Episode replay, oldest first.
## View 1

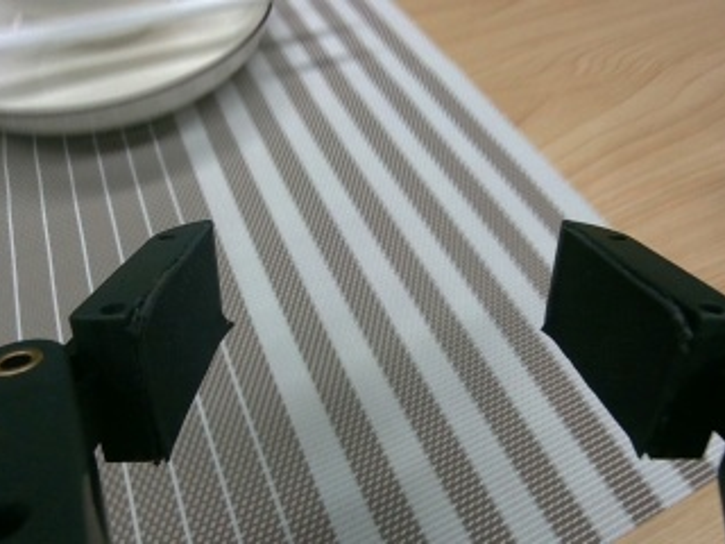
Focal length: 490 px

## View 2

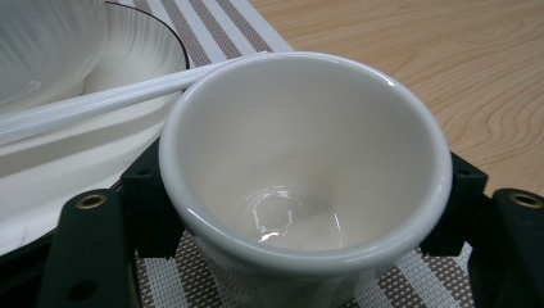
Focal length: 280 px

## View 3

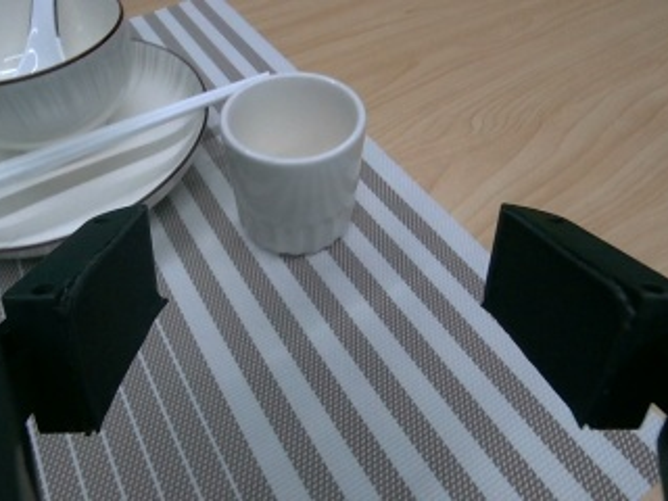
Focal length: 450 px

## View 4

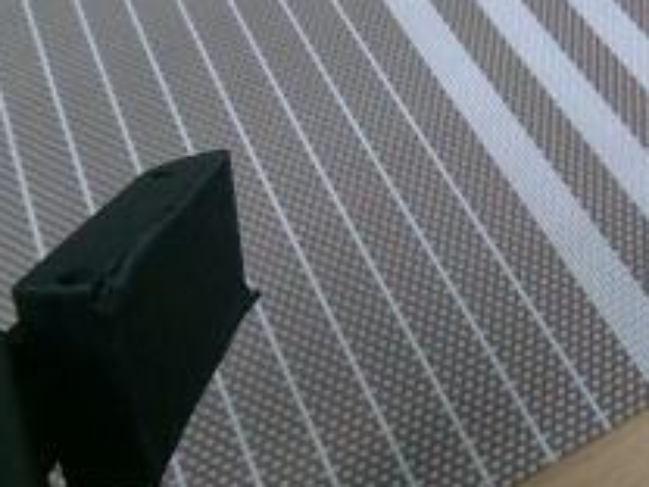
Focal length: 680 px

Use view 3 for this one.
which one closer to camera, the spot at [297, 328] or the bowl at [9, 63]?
The nearer one is the spot at [297, 328].
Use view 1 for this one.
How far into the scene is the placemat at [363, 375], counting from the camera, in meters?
Looks like 0.166 meters.
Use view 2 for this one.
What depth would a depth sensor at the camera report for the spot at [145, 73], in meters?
Maybe 0.169 meters.
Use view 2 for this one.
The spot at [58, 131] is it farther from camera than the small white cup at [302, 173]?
Yes.
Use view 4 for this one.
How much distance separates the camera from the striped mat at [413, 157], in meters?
Close to 0.163 meters.
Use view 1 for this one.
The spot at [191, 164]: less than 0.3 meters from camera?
Yes.
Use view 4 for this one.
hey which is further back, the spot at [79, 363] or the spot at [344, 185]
The spot at [344, 185].
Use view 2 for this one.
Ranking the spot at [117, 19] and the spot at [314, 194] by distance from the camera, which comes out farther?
The spot at [117, 19] is more distant.
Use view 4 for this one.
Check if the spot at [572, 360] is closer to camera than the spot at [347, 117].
Yes.
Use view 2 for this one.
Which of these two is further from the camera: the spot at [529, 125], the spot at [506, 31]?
I think the spot at [506, 31].
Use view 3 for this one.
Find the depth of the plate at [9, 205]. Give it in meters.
About 0.238 meters from the camera.
